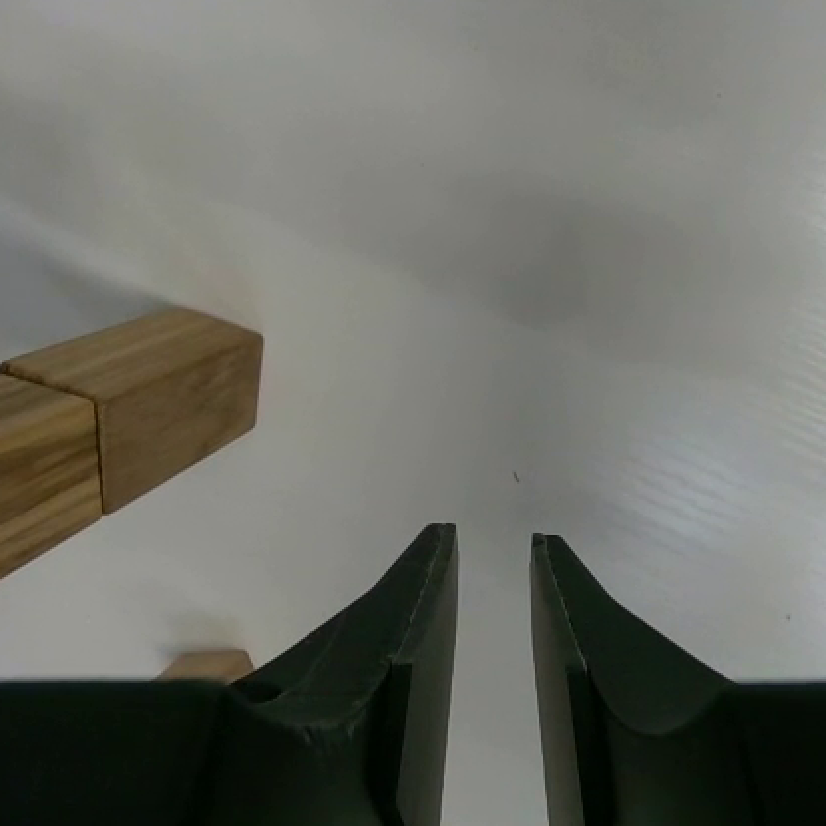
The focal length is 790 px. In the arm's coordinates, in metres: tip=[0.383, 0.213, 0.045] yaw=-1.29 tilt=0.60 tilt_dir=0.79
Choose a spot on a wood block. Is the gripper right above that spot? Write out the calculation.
Wood block: pixel (166, 379)
Where the gripper would land: (561, 446)
Gap right in the image ~ -0.085 m
Gap up in the image ~ 0.022 m
Image right, in the arm's axes = (cos(yaw), sin(yaw)) = (cos(-1.29), sin(-1.29)) = (0.277, -0.961)
Image up, in the arm's axes = (-sin(yaw), cos(yaw)) = (0.961, 0.277)
Move = gap right * image right + gap up * image up = -0.085 * (0.277, -0.961) + 0.022 * (0.961, 0.277) = (-0.002, 0.088) m
Goal = tip + move = (0.383, 0.213) + (-0.002, 0.088) = (0.381, 0.301) m
Distance to move = sqrt((-0.002)**2 + 0.088**2) = 0.088 m
Lined up (within 0.02 m)? 0.088 >= 0.02, so no
